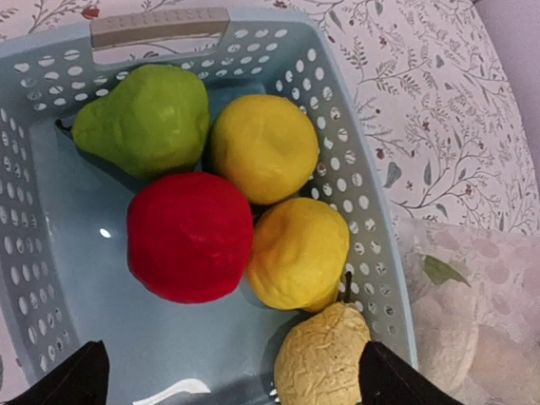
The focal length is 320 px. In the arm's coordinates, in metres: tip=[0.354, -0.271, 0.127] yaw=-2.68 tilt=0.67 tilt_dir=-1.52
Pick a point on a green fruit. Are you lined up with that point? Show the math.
Green fruit: at (150, 125)
Where the gripper would land if lowered vertically: (178, 300)
Gap right in the picture ≈ -0.025 m
Gap up in the picture ≈ 0.101 m
Picture right, in the arm's axes = (cos(yaw), sin(yaw)) = (cos(-2.68), sin(-2.68)) = (-0.895, -0.445)
Picture up, in the arm's axes = (-sin(yaw), cos(yaw)) = (0.445, -0.895)
Move = gap right × picture right + gap up × picture up = -0.025 × (-0.895, -0.445) + 0.101 × (0.445, -0.895) = (0.067, -0.079) m
Target = tip + move = (0.354, -0.271) + (0.067, -0.079) = (0.421, -0.350) m
Distance to move = √(0.067² + (-0.079)²) = 0.104 m
Lined up (within 0.02 m)? 0.104 ≥ 0.02, so no
